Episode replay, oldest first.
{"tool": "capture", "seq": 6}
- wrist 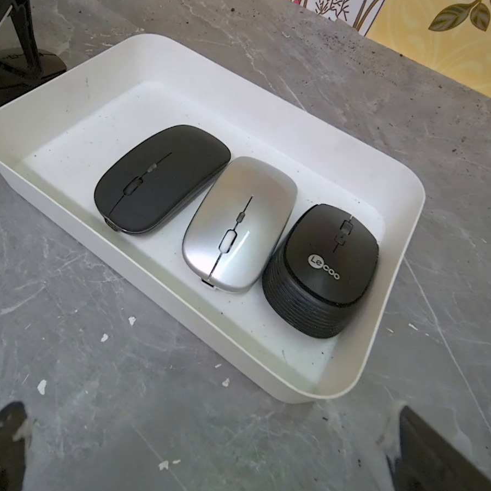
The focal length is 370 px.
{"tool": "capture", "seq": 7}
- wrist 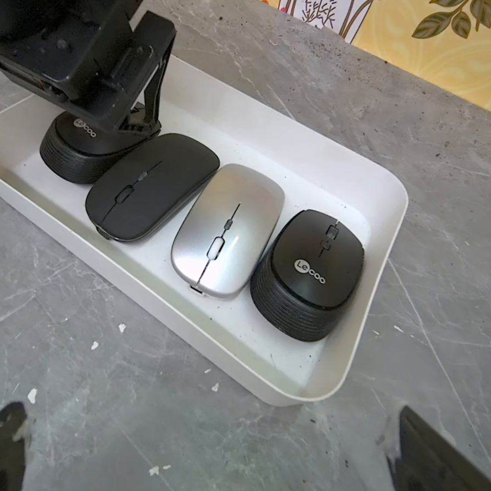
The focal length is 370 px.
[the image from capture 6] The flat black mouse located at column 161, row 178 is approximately 2.3 inches in width.
